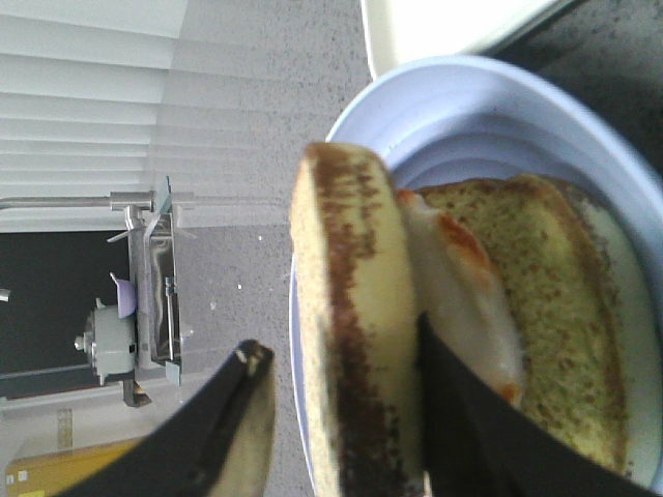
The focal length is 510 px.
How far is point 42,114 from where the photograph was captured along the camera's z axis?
98.7cm

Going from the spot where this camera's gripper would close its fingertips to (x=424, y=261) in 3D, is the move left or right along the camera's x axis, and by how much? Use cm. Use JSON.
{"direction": "right", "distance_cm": 2.2}

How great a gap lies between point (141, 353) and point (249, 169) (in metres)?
1.276

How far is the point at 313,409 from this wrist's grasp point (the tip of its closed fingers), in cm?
1.3

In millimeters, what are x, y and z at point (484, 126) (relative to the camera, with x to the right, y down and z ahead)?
(53, -38, 175)

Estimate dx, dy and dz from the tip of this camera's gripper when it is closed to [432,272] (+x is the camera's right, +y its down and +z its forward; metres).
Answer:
(0.024, -0.022, 0.017)

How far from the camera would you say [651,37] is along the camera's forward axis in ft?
0.428

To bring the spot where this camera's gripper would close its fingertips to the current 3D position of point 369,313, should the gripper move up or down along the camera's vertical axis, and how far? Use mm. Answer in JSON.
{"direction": "up", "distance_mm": 17}

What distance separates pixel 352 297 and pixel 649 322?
69 millimetres

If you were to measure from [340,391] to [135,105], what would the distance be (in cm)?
102.0

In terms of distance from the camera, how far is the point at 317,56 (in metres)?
0.321

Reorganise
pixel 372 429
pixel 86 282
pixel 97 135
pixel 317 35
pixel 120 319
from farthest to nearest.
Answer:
pixel 86 282, pixel 120 319, pixel 97 135, pixel 317 35, pixel 372 429

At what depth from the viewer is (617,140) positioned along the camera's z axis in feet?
0.360

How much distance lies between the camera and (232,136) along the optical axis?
0.515 metres

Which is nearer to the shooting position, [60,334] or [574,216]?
[574,216]

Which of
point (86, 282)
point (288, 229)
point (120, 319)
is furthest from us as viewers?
point (86, 282)

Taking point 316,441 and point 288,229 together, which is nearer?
point 316,441

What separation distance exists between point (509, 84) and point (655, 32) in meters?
0.037

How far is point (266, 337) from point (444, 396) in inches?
13.78

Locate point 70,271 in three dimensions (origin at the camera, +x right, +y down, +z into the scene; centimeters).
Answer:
(-90.9, 12.5, 181.6)

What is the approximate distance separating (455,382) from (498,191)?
70mm

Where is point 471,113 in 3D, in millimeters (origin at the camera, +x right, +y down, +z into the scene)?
(48, -42, 173)

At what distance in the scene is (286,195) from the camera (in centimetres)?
37.8

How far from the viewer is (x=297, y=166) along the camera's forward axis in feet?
1.164

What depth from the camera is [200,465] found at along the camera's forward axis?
6.8 centimetres

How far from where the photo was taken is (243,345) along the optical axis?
111mm

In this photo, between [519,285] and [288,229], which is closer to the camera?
[519,285]
